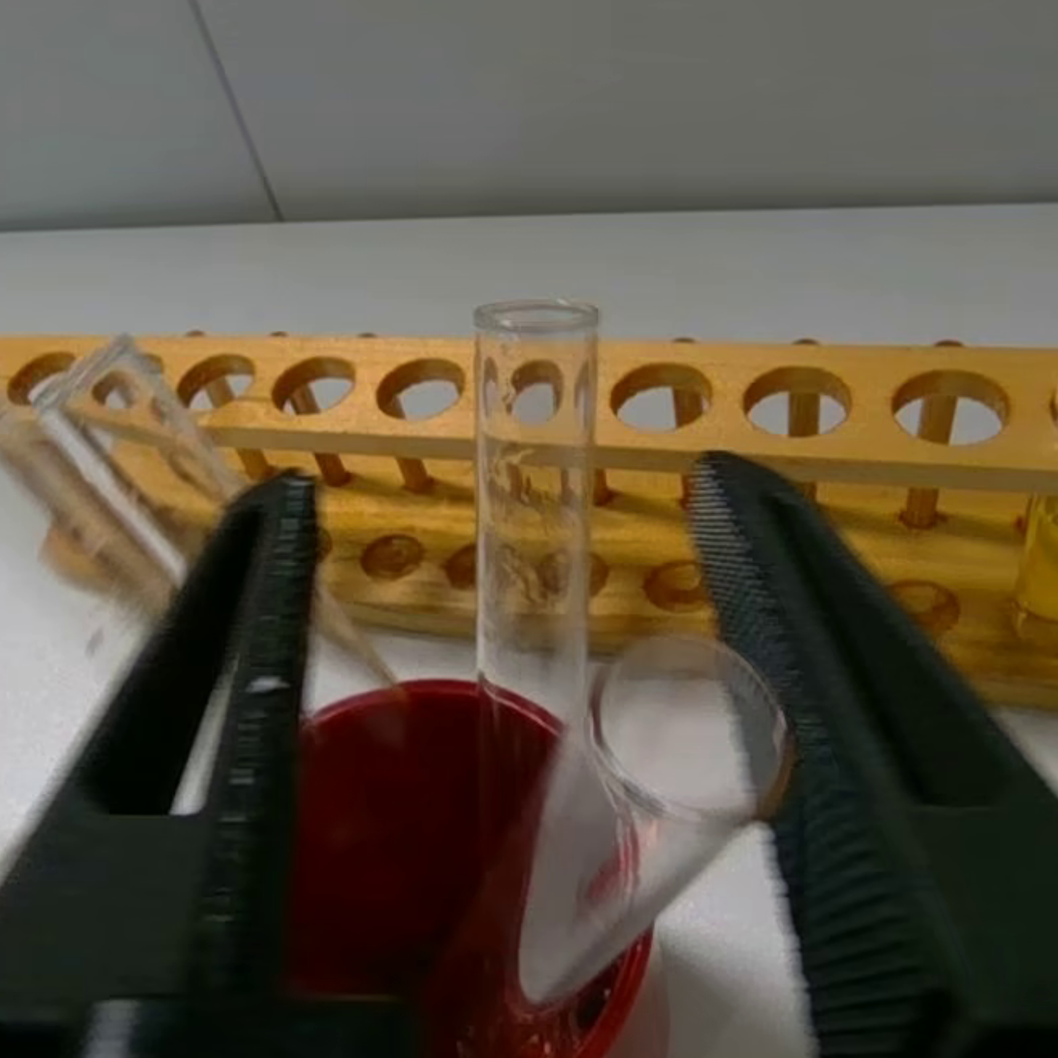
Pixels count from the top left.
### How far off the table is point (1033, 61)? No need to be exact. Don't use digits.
Five centimetres.

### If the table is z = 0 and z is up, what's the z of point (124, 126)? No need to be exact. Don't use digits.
Five centimetres.

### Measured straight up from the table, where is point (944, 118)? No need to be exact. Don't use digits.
Three centimetres.

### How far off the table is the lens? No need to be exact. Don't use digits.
Twenty-five centimetres.

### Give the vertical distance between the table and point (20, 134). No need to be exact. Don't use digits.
Five centimetres.

